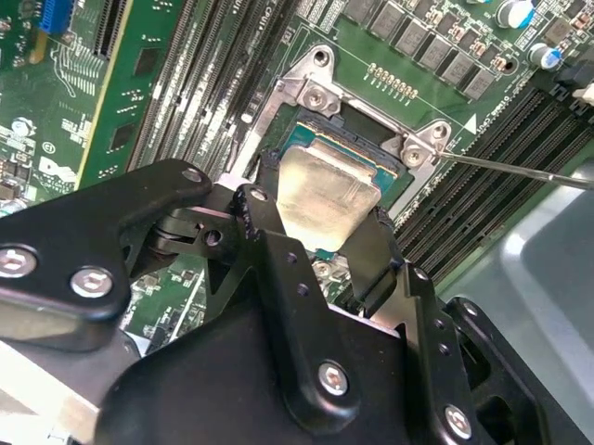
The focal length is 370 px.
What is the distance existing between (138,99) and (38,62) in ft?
0.145

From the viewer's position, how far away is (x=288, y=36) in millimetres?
129

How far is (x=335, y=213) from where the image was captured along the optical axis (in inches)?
5.95

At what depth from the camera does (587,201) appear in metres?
0.153

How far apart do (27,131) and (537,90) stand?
20.0 cm

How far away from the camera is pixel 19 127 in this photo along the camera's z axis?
0.148 metres

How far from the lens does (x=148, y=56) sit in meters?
0.119

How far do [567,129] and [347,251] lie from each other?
0.099 metres

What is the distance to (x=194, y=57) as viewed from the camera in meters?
0.132

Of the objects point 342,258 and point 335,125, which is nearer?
point 335,125

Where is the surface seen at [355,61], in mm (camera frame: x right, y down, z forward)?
(22, -58, 134)

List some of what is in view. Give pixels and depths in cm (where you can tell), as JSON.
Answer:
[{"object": "cpu", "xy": [325, 180], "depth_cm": 14.2}, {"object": "thin wire locking lever", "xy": [520, 172]}]

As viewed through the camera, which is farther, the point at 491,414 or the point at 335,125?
the point at 335,125

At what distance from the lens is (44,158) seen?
0.158 m

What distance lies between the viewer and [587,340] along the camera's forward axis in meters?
0.129

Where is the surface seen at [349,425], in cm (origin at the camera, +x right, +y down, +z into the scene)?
(0.9, 3.5, 6.3)

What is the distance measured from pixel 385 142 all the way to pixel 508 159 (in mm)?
53

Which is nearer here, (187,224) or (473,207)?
(187,224)
